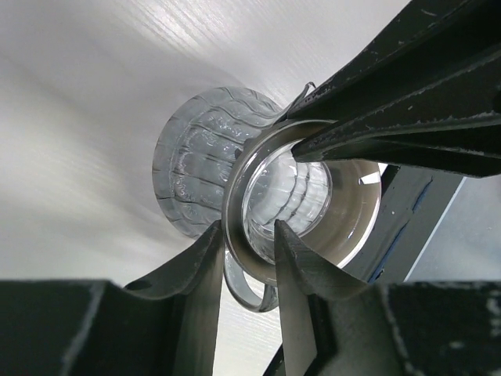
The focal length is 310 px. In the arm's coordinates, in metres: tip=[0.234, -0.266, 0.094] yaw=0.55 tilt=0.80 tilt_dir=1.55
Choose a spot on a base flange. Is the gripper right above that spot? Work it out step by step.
Base flange: pixel (233, 207)
Spot straight below the gripper: (249, 226)
Gap right in the picture ~ -0.013 m
Gap up in the picture ~ 0.015 m
Picture right, in the arm's axes = (cos(yaw), sin(yaw)) = (cos(0.55), sin(0.55)) = (0.853, 0.523)
Picture up, in the arm's axes = (-sin(yaw), cos(yaw)) = (-0.523, 0.853)
Move = gap right * picture right + gap up * picture up = -0.013 * (0.853, 0.523) + 0.015 * (-0.523, 0.853) = (-0.019, 0.006) m
New position = tip + move = (0.234, -0.266) + (-0.019, 0.006) = (0.215, -0.260) m
Length of the move = sqrt((-0.019)**2 + 0.006**2) = 0.01992 m
Lined up (within 0.02 m)? 0.01992 < 0.02, so yes
